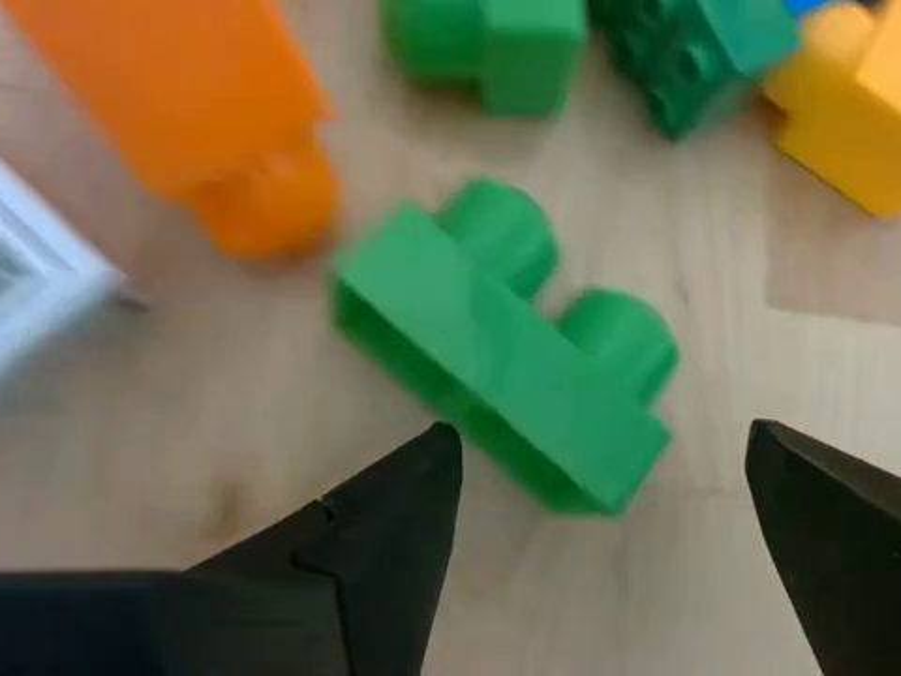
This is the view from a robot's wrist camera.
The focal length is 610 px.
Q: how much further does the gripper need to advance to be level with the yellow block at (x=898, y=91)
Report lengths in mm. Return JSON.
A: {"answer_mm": 50}
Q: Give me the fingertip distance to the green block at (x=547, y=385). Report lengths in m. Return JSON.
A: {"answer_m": 0.015}
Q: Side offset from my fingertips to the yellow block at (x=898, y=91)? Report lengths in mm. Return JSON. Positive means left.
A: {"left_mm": -68}
